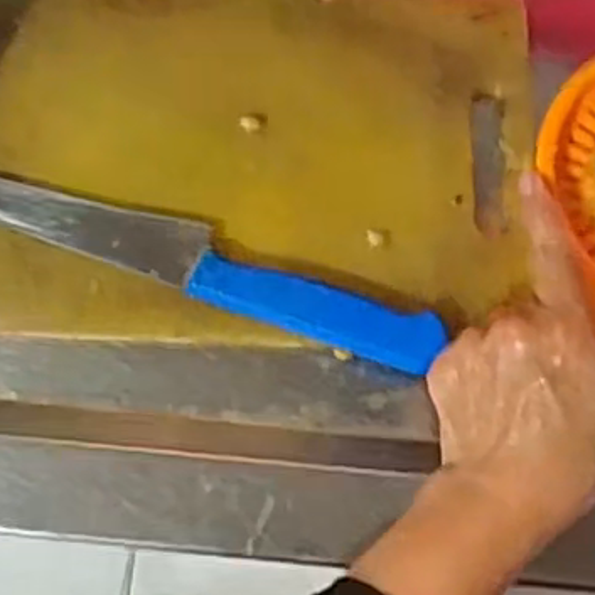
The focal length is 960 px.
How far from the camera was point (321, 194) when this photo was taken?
1.499 ft

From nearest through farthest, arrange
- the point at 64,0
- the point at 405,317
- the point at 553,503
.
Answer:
the point at 553,503 < the point at 405,317 < the point at 64,0

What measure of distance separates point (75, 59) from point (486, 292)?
0.753 feet

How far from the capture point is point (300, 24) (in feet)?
1.562

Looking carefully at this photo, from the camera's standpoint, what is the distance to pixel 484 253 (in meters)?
0.459

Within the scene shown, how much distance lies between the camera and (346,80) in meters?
0.472

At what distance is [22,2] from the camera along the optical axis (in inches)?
18.79

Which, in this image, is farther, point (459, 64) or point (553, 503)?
point (459, 64)

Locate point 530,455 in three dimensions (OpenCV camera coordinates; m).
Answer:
(0.090, 0.061, 0.373)

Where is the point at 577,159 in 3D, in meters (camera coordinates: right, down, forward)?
(0.127, -0.063, 0.438)

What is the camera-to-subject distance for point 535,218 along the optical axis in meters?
0.405

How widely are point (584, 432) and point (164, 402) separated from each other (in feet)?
0.606

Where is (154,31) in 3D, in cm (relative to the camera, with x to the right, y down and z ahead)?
(-7.1, -13.2, 47.4)

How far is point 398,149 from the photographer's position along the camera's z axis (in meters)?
0.467

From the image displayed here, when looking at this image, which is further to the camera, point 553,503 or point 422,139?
point 422,139

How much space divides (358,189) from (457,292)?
68mm

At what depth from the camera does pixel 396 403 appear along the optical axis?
1.465 ft

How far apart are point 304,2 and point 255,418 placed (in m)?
0.209

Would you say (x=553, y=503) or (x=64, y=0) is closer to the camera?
(x=553, y=503)

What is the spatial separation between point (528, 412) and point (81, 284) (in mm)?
206

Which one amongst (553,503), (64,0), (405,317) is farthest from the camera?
(64,0)

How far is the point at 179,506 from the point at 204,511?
0.036 ft

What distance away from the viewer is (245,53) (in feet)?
1.547
